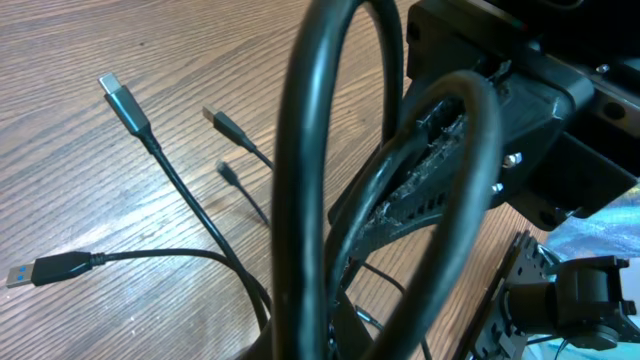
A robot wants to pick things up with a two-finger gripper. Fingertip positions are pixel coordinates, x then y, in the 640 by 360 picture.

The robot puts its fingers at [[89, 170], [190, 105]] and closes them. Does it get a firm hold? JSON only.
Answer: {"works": true}

